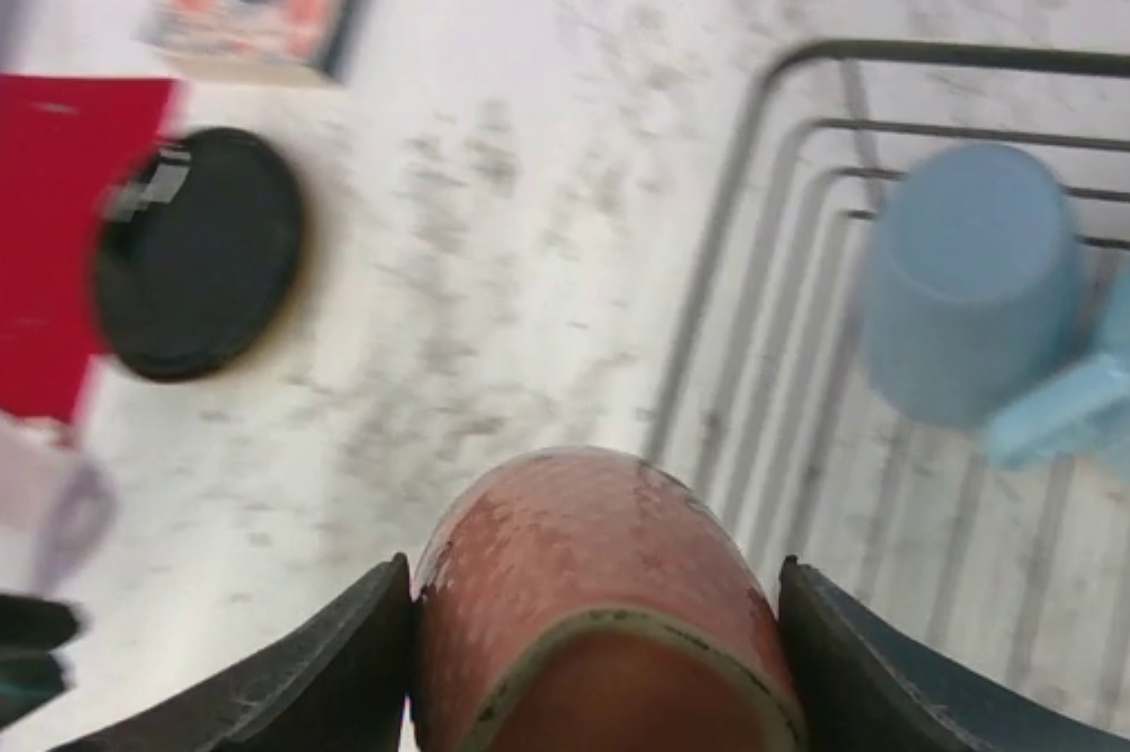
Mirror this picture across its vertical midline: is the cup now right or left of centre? left
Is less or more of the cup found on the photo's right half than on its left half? more
